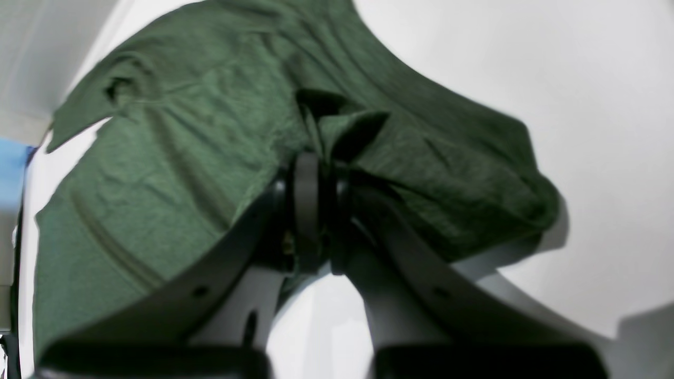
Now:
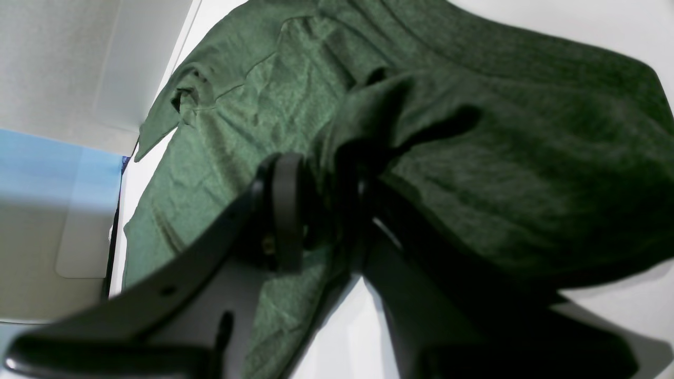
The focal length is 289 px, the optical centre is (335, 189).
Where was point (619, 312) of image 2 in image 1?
[496, 287]
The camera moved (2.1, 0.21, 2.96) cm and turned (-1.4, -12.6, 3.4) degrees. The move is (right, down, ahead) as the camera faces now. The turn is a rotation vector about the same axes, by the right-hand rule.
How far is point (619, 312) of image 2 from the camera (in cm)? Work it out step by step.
In image 1: (496, 287)
Lens distortion: small
With the camera's turn undone = (496, 287) rotated by (1.4, 12.6, -3.4) degrees = (597, 282)
Parallax in y = 282 - 312 = -30 px
Pixels from centre = 282 - 189 = 93 px
Depth = (focal length · move down - pixels from centre · move ahead) / parallax = (289 · 0.21 - 93 · 2.96) / (-30) = (60.69 - 275.28) / (-30) = -214.59 / (-30) = 7.2 cm
